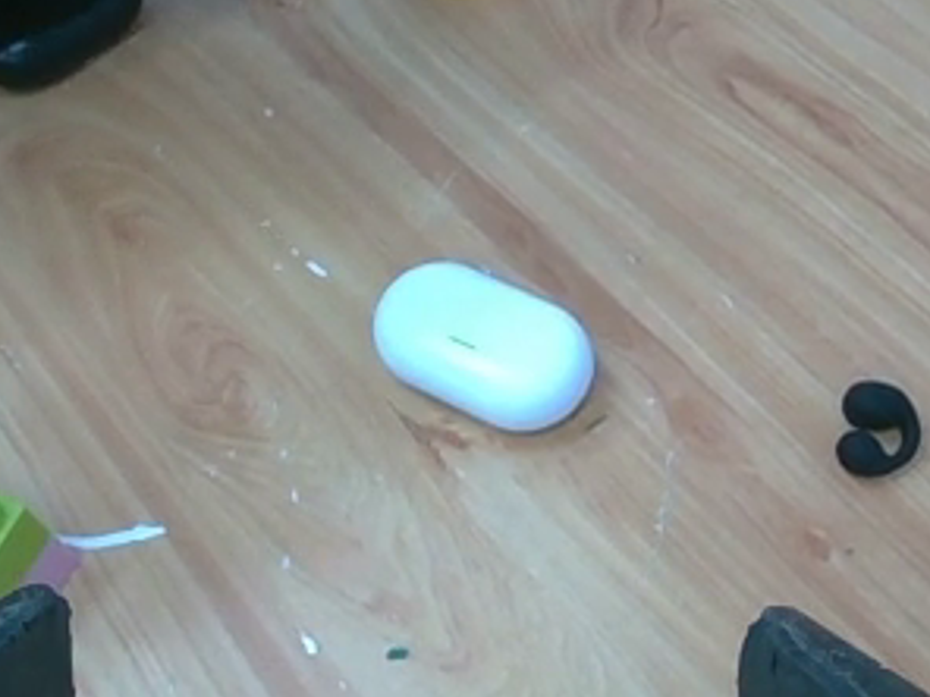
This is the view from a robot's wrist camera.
> If you faced the camera, which of your ears, right or left, would be nearer to the small black earbud at (875,406)?
Left
> If the photo were rotated a quarter turn clockwise, would the small black earbud at (875,406) end up nearer the top or bottom?
Bottom
